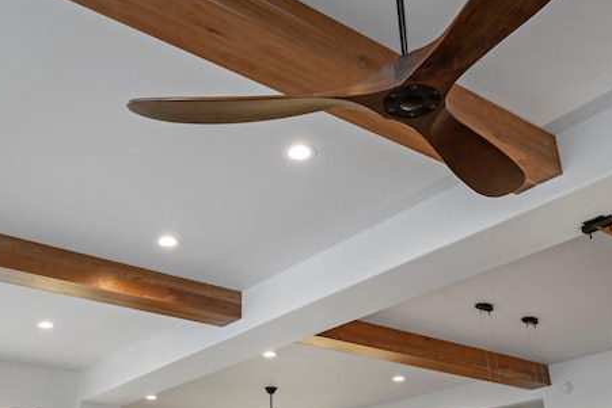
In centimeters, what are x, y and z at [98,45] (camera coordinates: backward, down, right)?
(-265, -59, -78)

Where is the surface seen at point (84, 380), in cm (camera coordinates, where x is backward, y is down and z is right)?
(-681, 171, -215)

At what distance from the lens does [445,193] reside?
146 inches

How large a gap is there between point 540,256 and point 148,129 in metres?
2.61

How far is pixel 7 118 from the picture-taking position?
10.0 feet

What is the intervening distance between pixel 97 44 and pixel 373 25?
1026 mm

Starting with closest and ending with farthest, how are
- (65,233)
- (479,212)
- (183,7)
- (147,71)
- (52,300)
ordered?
(183,7)
(147,71)
(479,212)
(65,233)
(52,300)

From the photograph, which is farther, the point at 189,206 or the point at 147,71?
the point at 189,206

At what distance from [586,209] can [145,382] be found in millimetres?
4181

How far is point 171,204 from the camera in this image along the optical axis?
3.82 m

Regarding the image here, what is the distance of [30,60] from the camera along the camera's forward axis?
2.71 metres

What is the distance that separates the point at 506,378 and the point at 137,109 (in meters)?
5.62

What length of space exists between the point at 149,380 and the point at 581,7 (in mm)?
4693

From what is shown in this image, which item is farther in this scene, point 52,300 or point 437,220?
point 52,300

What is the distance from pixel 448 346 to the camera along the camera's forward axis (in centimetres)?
604

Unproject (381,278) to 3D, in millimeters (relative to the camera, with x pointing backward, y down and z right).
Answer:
(-3955, 412, 417)

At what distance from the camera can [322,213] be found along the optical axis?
3.94 meters

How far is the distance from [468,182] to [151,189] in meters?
1.97

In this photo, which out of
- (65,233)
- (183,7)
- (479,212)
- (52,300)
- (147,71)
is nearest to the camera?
(183,7)

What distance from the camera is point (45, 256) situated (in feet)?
14.0

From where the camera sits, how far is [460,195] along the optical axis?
361 cm

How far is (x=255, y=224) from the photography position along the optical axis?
406cm
